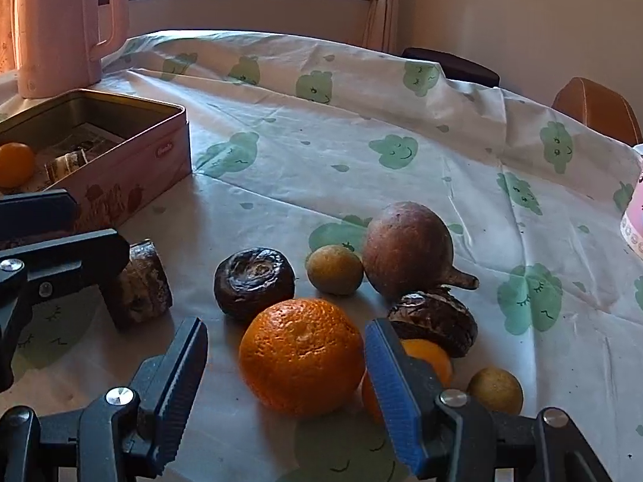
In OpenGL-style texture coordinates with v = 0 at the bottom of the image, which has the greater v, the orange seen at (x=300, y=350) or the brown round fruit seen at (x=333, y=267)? The brown round fruit
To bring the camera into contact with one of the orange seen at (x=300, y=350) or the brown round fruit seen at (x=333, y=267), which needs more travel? The brown round fruit
